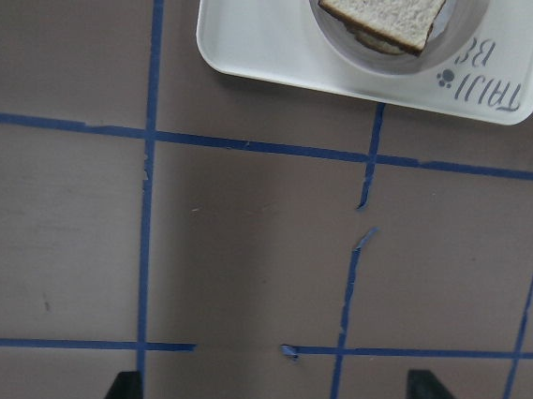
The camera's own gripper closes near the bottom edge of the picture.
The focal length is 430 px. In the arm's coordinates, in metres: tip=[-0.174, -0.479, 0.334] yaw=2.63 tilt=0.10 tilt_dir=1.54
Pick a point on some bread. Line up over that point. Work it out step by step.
Bread: pixel (397, 22)
Spot straight below the gripper: (233, 220)
Offset right in the picture ≈ 0.147 m
Offset up in the picture ≈ 0.192 m
Picture right, in the arm's axes = (cos(yaw), sin(yaw)) = (cos(2.63), sin(2.63)) = (-0.872, 0.490)
Picture up, in the arm's axes = (-sin(yaw), cos(yaw)) = (-0.490, -0.872)
Move = offset right × picture right + offset up × picture up = 0.147 × (-0.872, 0.490) + 0.192 × (-0.490, -0.872) = (-0.222, -0.095) m
New position = tip + move = (-0.174, -0.479) + (-0.222, -0.095) = (-0.396, -0.574) m
Length of the move = √((-0.222)² + (-0.095)²) = 0.241 m
Lined up already (within 0.02 m)? 0.241 ≥ 0.02, so no
